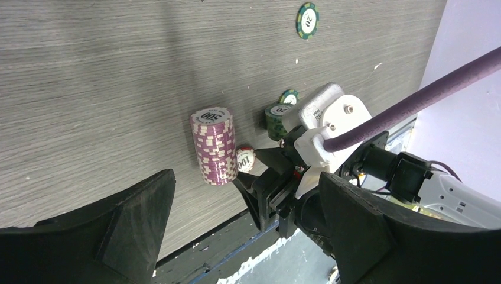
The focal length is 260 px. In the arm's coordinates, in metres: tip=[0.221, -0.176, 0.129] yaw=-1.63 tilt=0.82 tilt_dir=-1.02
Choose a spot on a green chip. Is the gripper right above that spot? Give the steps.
Green chip: pixel (308, 15)
Going straight down, the gripper lands at: (160, 121)
Offset right in the image ≈ 0.191 m
Offset up in the image ≈ 0.088 m
Image right, in the arm's axes = (cos(yaw), sin(yaw)) = (cos(-1.63), sin(-1.63)) = (-0.059, -0.998)
Image up, in the arm's axes = (-sin(yaw), cos(yaw)) = (0.998, -0.059)
Move = offset right · image right + offset up · image up = 0.191 · (-0.059, -0.998) + 0.088 · (0.998, -0.059) = (0.077, -0.196) m
New position = tip + move = (0.221, -0.176) + (0.077, -0.196) = (0.298, -0.372) m
Distance to move = √(0.077² + (-0.196)²) = 0.211 m
Lined up (within 0.02 m)? 0.211 ≥ 0.02, so no
